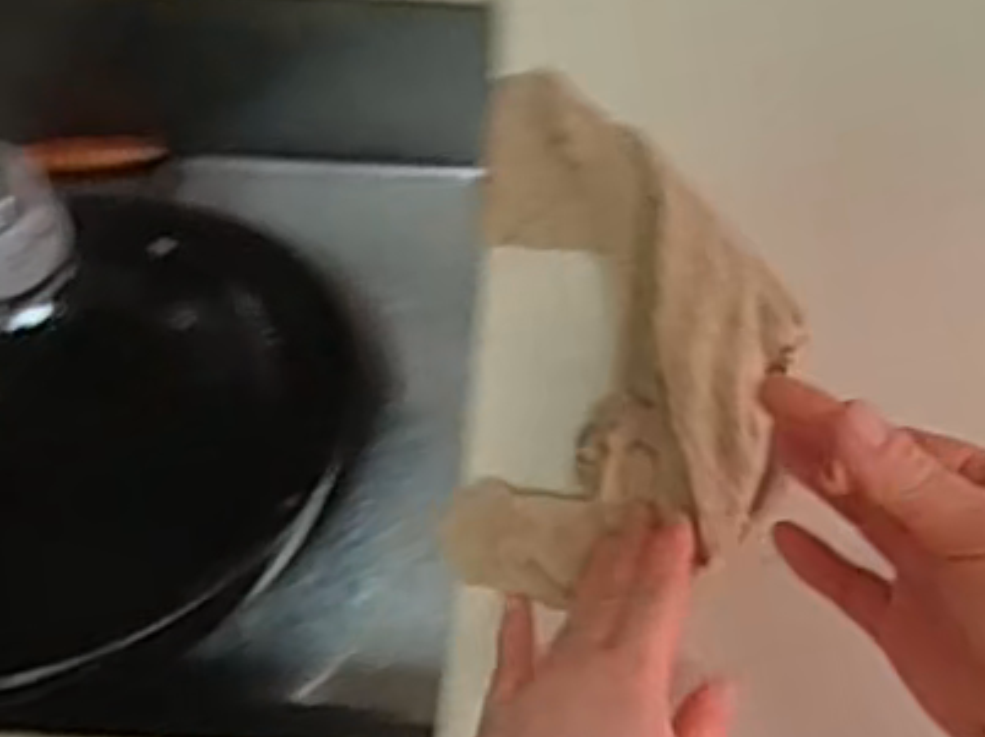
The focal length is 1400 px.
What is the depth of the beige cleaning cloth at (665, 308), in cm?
57.2
